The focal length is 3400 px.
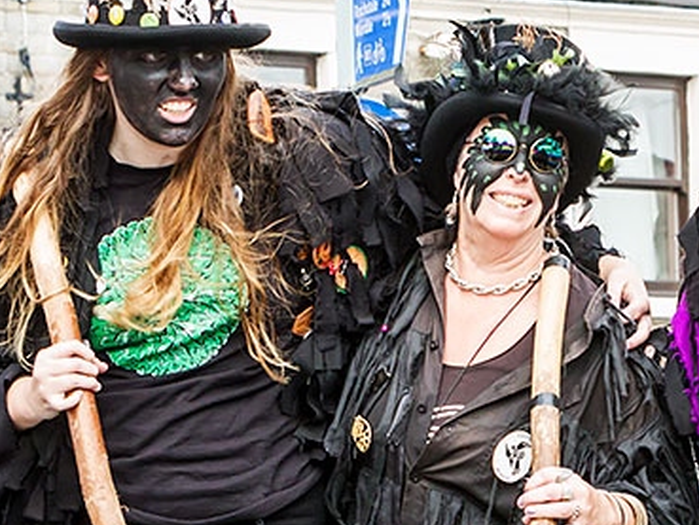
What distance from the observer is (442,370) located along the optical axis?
689 centimetres

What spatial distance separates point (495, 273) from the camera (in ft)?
23.0

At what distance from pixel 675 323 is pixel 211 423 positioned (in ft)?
3.26

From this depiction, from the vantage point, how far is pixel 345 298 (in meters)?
7.21

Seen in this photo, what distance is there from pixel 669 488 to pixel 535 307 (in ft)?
1.50

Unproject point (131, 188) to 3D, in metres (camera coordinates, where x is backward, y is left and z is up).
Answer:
(-7.23, 0.46, 0.16)

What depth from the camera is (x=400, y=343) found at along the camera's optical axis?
7017mm

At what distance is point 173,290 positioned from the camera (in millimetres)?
6945

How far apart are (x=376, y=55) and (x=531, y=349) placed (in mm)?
6421

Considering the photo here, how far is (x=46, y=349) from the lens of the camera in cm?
685

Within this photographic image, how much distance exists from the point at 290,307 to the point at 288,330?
48 mm

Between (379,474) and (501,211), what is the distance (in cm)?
59

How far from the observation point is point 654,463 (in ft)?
22.6

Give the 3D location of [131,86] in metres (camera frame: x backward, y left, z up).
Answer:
(-7.01, 0.45, 0.36)

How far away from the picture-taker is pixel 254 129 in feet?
23.9

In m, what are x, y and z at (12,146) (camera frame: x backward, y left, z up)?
(-7.40, 0.73, 0.25)

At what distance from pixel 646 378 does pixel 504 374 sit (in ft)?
1.05

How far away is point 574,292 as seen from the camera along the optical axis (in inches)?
275
